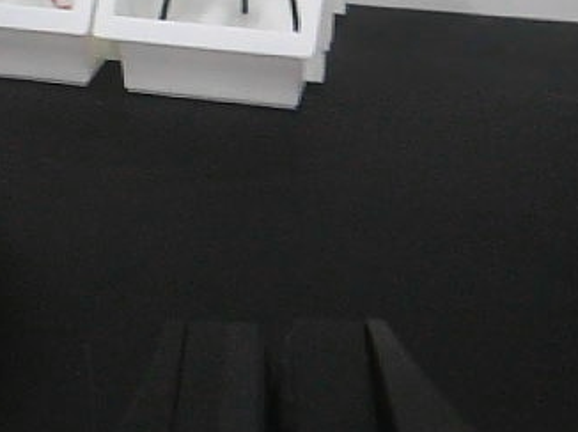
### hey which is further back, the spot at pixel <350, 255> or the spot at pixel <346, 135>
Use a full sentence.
Of the spot at pixel <350, 255> and the spot at pixel <346, 135>, the one with the larger depth is the spot at pixel <346, 135>.

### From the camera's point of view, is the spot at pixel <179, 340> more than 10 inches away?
No

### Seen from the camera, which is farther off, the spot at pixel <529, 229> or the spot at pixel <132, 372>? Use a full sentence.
Between the spot at pixel <529, 229> and the spot at pixel <132, 372>, the object deeper in the scene is the spot at pixel <529, 229>.

